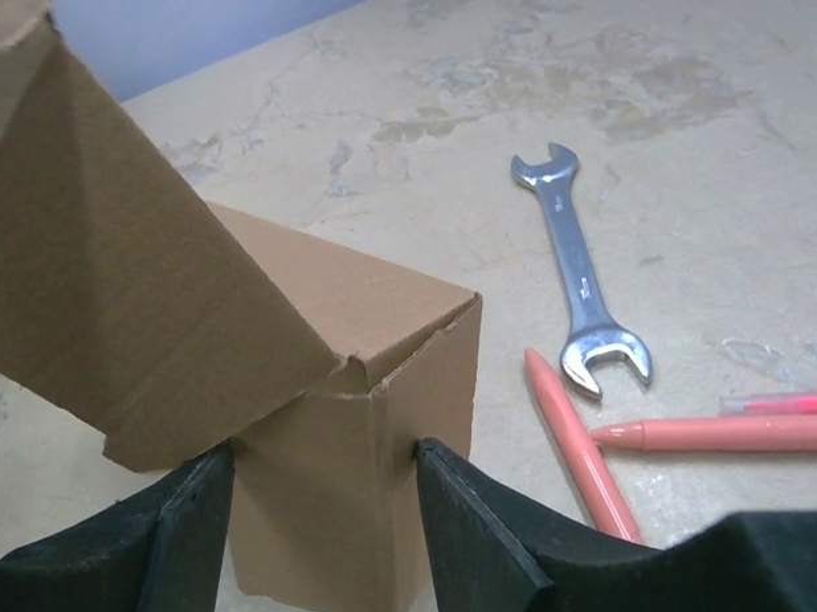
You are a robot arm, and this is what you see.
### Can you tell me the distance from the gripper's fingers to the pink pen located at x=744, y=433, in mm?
147 millimeters

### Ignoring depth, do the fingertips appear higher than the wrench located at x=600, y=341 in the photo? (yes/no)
no

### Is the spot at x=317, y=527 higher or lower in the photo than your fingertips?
lower

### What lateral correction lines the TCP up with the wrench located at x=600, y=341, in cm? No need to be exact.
right by 11 centimeters

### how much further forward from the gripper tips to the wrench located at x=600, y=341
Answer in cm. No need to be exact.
7 centimeters

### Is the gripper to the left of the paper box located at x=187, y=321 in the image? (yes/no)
no

